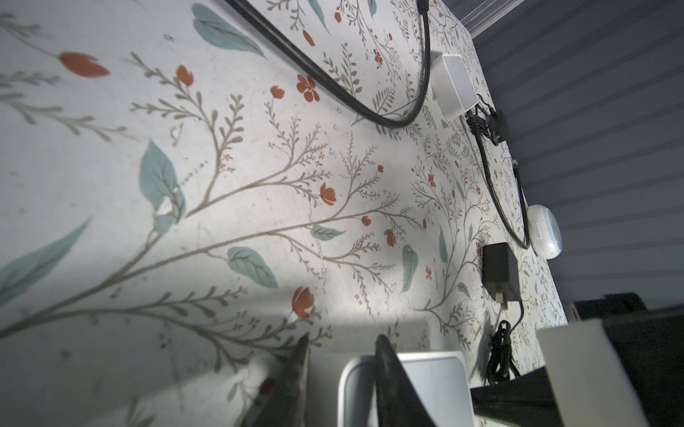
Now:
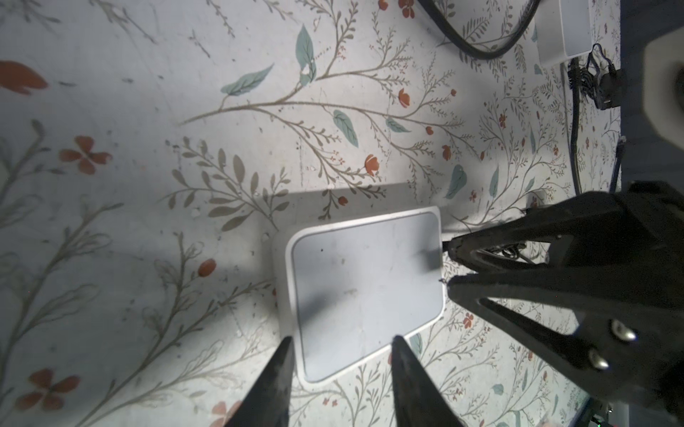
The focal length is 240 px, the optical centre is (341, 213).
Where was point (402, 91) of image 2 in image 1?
[324, 186]
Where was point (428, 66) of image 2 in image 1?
[348, 149]
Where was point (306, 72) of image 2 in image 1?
[165, 210]
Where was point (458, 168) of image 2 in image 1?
[406, 249]
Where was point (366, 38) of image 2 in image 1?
[262, 136]
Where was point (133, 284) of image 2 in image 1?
out of view
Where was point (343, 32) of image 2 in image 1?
[226, 136]
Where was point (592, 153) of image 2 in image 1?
[501, 181]
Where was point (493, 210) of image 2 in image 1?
[449, 277]
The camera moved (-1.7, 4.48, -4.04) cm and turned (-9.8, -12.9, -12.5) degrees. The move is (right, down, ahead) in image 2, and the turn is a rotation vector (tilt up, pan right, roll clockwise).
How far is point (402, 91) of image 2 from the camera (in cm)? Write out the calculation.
Same point in image 1: (324, 186)
Lens distortion: small, but non-square pixels can throw off triangulation
Depth by eye ≈ 16.5 cm
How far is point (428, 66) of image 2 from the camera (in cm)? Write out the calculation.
Same point in image 1: (348, 149)
Lens distortion: small, but non-square pixels can throw off triangulation
Depth by eye ≈ 17.9 cm
